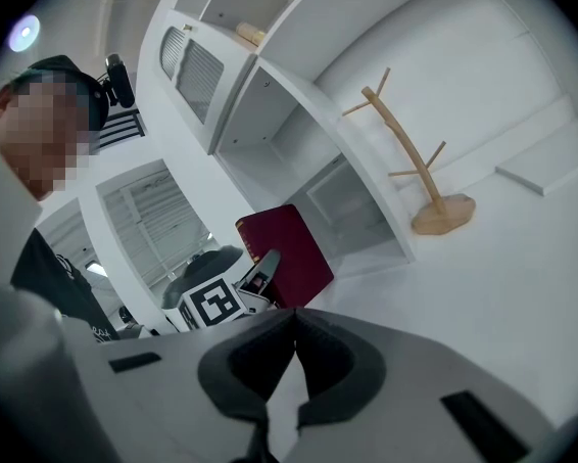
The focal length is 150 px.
[INFO] straight-line distance point (233, 126) to the book seen at (288, 251): 344 millimeters
[INFO] sensor-to-book seen at (288, 251) distance: 326 millimeters
[INFO] camera range gap point (272, 232) over point (206, 306): 147 millimeters
[INFO] point (233, 126) observed depth: 342 millimeters
[INFO] more distant: point (417, 331) or point (341, 311): Point (341, 311)
